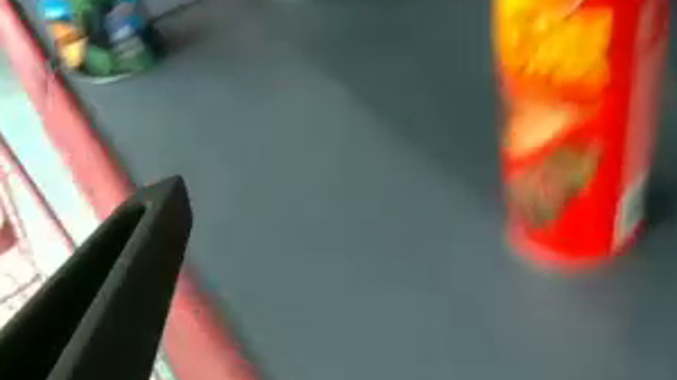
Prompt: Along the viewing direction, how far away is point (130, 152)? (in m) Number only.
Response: 0.477

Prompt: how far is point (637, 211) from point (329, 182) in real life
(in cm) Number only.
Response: 16.9

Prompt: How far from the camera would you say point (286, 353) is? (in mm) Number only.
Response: 337

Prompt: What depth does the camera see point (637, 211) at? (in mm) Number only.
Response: 331

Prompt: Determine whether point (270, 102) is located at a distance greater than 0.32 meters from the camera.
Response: Yes.

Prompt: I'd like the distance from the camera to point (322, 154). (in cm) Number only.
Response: 43.9

